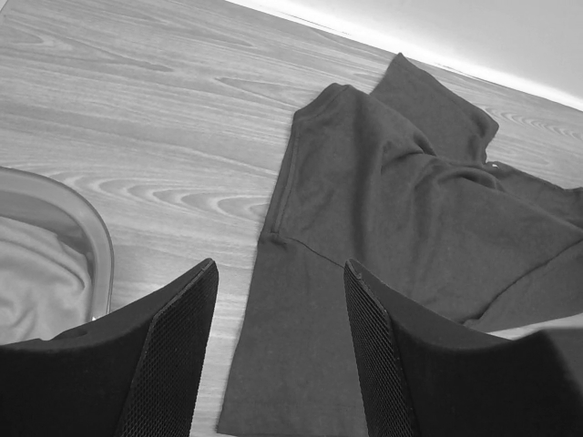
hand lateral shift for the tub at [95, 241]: left 13.2 cm
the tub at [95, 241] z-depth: 24.8 cm
